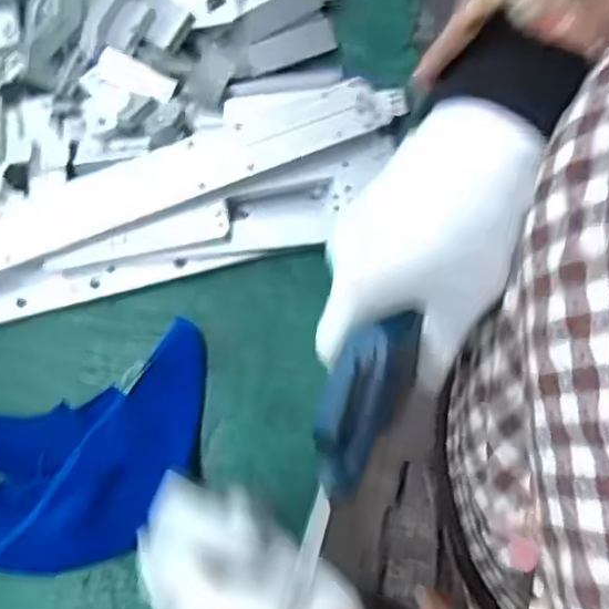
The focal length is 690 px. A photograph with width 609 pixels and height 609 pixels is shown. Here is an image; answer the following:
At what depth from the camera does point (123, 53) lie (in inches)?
22.11

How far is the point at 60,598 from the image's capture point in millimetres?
476

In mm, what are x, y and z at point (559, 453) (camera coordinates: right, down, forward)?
(81, 48, 224)

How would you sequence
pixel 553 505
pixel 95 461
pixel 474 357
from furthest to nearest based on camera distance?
pixel 95 461 > pixel 474 357 > pixel 553 505

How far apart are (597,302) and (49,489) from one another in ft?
1.260

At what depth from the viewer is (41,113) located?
0.573m

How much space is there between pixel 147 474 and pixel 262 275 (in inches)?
7.04

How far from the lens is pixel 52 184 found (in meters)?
0.547

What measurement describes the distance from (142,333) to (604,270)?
0.406 meters

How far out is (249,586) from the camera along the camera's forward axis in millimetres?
367

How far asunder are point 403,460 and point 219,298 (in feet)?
0.622

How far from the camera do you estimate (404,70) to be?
616mm

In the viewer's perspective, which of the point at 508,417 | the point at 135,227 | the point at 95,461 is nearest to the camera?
the point at 508,417

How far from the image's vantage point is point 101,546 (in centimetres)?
47.6

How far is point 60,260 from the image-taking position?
1.734 feet

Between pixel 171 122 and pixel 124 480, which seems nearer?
pixel 124 480

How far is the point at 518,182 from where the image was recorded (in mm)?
259

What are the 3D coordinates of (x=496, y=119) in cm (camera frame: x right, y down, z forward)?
(6.9, -6.6, 25.6)

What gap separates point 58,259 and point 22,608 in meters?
0.255

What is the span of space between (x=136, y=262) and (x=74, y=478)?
0.174 m

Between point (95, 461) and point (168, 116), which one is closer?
point (95, 461)

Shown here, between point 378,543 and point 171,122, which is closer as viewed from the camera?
point 378,543

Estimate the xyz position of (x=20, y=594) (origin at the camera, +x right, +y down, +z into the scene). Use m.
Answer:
(-0.202, 0.206, 0.475)
